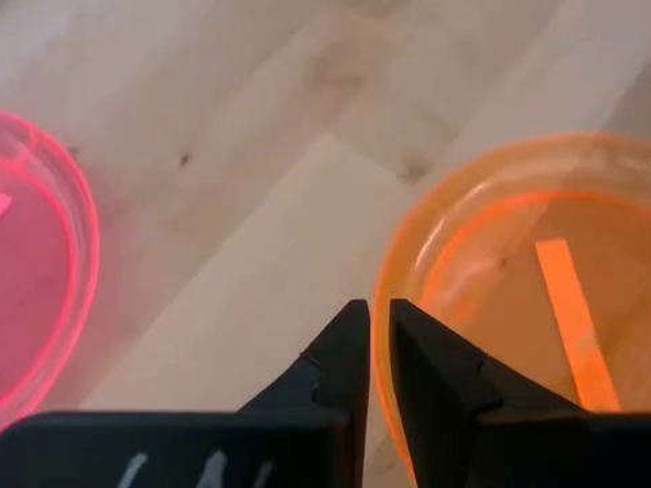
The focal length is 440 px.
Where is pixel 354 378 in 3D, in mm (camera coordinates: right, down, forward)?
(4, 20, 66)

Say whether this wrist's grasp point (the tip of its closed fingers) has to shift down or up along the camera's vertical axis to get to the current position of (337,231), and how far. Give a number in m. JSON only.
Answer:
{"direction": "up", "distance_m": 0.025}

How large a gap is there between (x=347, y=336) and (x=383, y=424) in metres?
0.08

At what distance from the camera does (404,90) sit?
0.19 metres

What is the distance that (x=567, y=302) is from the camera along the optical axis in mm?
155

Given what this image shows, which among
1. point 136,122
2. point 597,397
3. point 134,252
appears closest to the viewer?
point 597,397

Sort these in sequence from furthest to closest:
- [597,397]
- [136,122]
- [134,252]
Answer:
[136,122], [134,252], [597,397]

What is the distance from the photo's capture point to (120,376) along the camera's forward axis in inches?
6.17

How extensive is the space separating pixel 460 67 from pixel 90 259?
0.18 m

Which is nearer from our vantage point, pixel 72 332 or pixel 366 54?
pixel 72 332

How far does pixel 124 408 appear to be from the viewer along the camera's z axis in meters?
0.15

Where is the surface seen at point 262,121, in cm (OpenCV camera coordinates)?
(-2.7, -5.3, 19.1)

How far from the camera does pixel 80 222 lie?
0.18m

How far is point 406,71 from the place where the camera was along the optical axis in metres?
0.20

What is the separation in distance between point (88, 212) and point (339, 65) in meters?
0.12

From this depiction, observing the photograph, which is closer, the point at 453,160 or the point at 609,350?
the point at 609,350

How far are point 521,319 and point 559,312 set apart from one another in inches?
0.55

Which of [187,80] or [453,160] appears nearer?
[453,160]

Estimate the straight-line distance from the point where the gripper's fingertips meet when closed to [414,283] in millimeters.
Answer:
56

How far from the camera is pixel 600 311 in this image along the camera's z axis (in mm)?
154

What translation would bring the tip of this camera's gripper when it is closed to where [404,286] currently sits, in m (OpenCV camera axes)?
(0.017, -0.005, 0.052)

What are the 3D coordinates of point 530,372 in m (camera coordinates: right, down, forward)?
(0.070, 0.044, 0.148)

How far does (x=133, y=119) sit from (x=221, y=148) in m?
0.04

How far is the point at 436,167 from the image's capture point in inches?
7.02

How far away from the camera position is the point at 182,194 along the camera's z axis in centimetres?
18.1

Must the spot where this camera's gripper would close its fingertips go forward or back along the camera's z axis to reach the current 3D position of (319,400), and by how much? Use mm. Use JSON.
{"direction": "back", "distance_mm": 50}
